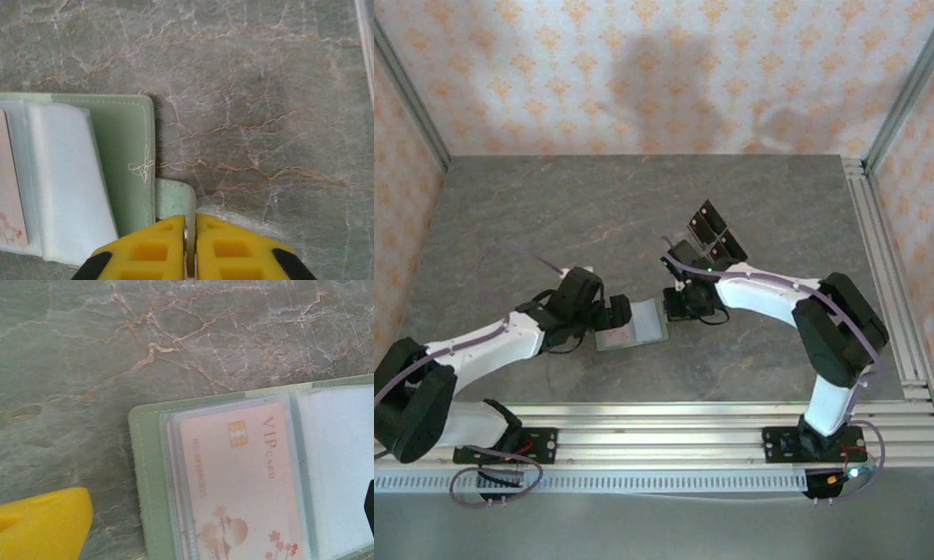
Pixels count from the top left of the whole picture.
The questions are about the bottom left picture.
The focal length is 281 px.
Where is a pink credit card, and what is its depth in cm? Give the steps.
Pixel: (242, 489)
Edges: (190, 495), (292, 480)
Apparent span = sqrt((292 - 190)^2 + (495 - 480)^2) = 103 px
Actual span ≈ 5.4 cm
Distance from the camera = focal length * actual span / apparent span = 281 * 5.4 / 103 = 14.7 cm
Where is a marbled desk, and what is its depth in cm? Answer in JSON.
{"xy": [213, 304], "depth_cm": 14.7}
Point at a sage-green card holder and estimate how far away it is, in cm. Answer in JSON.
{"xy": [145, 453], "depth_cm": 13.1}
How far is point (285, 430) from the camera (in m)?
0.15
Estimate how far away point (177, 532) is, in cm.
13.2
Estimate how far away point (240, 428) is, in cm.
13.7
